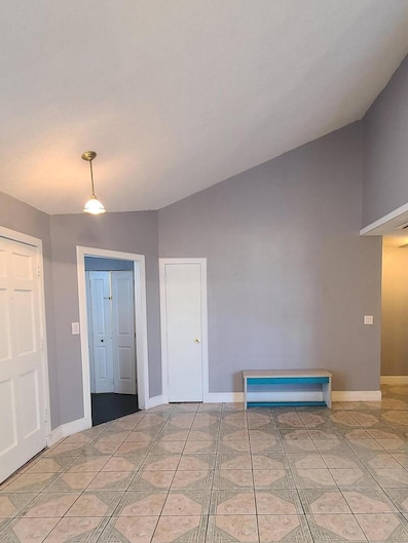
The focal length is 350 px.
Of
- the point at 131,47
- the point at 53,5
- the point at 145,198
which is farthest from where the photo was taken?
the point at 145,198

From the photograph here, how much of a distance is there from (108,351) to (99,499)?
3390 millimetres

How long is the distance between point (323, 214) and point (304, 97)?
1.70m

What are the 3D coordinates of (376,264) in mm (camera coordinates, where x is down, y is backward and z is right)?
(-76, -4628, 2386)

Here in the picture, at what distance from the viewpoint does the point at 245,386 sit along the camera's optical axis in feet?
14.2

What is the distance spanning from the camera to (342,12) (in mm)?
2557

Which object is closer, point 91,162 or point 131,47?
point 131,47

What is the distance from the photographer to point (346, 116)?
14.8 feet

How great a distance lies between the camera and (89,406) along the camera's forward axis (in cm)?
389

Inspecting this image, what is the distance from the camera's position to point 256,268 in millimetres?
4800

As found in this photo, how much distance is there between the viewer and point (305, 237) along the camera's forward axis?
4.78 meters

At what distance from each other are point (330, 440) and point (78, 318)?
115 inches

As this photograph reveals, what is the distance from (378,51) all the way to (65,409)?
177 inches

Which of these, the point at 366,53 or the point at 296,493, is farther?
the point at 366,53

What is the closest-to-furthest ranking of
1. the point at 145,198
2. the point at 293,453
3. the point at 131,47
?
the point at 131,47 → the point at 293,453 → the point at 145,198

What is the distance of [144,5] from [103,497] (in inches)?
118

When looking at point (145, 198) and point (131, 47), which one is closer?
point (131, 47)

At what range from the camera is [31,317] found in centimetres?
339

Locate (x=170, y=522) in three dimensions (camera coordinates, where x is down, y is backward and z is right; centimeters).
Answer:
(161, -203, -22)

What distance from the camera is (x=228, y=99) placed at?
297 centimetres

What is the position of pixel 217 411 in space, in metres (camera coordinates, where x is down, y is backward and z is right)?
(1.83, -4.31, 0.18)

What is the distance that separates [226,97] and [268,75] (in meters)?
0.35

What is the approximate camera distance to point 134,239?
14.9ft
